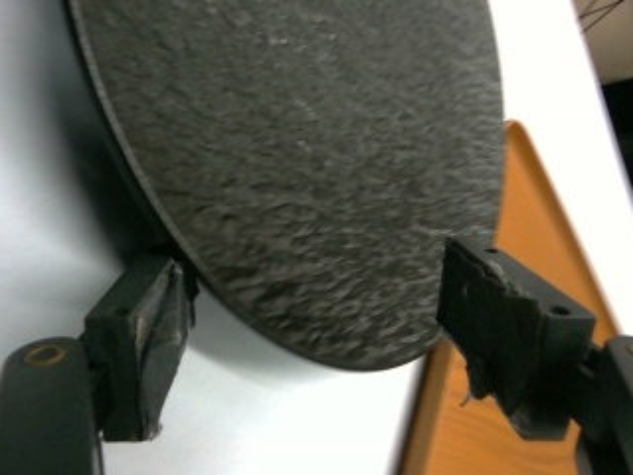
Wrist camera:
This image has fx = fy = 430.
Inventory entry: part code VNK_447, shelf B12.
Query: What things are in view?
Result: A dark textured round-edged object, two black gripper fingers, an orange flat item and a white surface are in view.
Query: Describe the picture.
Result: A close-up shows a dark, rough-textured disc-like object tilted between two black gripper fingers, above a white surface with an orange item on the right.
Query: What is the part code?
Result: The part code is VNK_447.
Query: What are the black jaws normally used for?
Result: They are normally used for gripping and holding objects.
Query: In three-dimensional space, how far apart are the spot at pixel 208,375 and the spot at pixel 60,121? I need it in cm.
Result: 6.9
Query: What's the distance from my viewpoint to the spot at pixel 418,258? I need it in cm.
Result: 17.6
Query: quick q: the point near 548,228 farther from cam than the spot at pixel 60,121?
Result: Yes.
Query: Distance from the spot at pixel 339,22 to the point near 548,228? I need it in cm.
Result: 25.5
